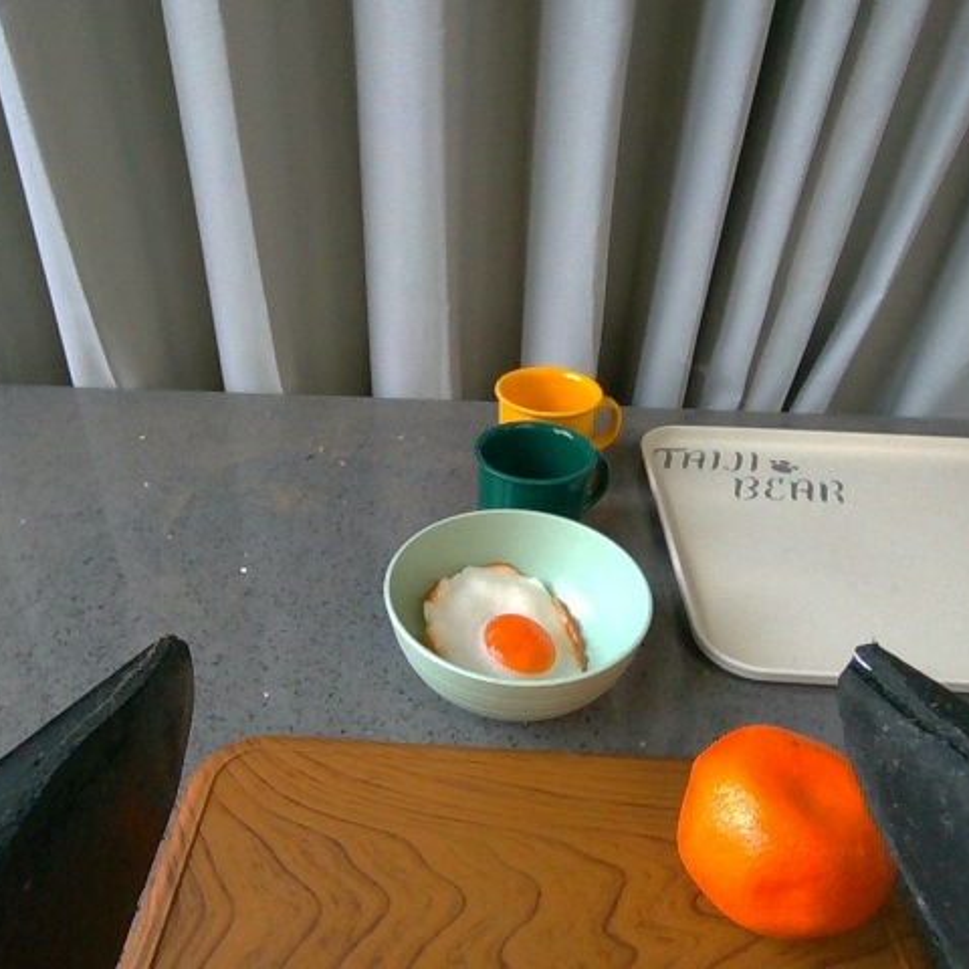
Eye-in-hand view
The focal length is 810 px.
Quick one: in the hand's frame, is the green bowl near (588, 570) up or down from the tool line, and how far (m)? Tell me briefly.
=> Go 0.186 m down.
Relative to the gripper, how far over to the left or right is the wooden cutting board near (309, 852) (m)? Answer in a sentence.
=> Seen from the wrist camera, the wooden cutting board near (309, 852) is offset from the fingertips by 0.060 m to the left.
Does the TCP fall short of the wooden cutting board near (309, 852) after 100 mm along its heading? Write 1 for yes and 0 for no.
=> 1
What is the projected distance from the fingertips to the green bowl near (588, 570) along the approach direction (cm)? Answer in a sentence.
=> The along-axis distance from the fingertips to the green bowl near (588, 570) works out to 28.4 cm.
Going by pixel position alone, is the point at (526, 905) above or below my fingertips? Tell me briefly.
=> In the image, the point at (526, 905) is below the fingertips.
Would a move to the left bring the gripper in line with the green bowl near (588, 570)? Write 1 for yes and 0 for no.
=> 0
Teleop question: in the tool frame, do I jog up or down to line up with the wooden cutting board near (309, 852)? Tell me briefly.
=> Move the gripper down.
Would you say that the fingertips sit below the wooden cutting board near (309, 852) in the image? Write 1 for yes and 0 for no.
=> 0.
